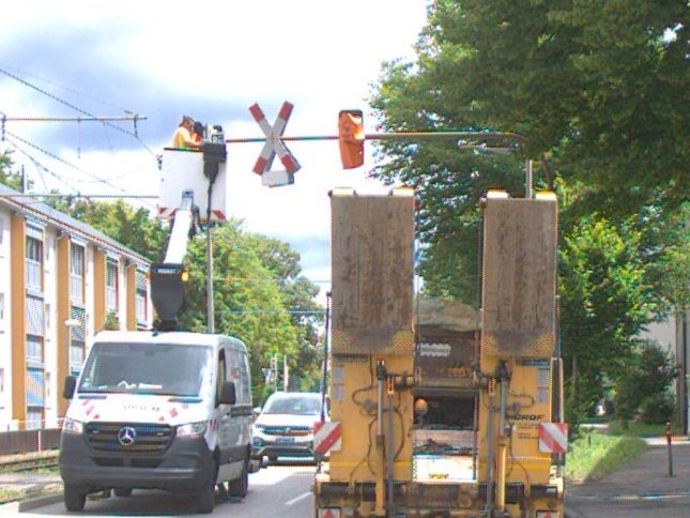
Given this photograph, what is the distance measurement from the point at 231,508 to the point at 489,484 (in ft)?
24.0

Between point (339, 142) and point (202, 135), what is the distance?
8.45ft

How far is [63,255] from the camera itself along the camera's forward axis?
73.2 meters

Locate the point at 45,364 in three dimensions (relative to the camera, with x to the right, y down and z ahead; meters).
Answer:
(-11.69, 3.95, 68.31)

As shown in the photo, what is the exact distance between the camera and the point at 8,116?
40.0m

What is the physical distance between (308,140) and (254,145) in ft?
3.42

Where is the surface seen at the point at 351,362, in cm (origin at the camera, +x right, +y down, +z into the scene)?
(7, 97, 1699)

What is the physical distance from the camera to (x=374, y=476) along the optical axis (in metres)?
16.9

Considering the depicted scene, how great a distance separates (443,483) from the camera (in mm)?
17009

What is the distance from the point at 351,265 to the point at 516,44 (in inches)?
349

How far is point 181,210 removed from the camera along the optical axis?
101ft

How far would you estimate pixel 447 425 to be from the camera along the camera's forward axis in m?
25.2

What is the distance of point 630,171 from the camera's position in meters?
23.4

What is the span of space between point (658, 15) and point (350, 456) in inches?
316

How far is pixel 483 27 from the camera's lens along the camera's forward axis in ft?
80.7

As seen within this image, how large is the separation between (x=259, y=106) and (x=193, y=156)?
5.62 ft

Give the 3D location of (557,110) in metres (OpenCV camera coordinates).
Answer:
(3.22, -2.13, 26.18)

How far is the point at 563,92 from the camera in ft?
85.7
